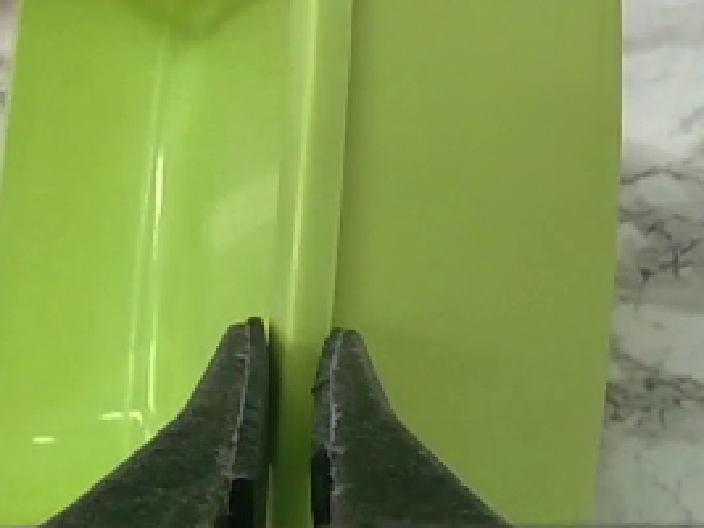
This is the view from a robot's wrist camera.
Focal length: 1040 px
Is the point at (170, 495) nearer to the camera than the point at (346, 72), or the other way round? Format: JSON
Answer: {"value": "point at (170, 495)"}
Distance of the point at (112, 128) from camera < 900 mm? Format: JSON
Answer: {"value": true}
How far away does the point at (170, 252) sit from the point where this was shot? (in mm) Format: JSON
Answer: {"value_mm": 365}
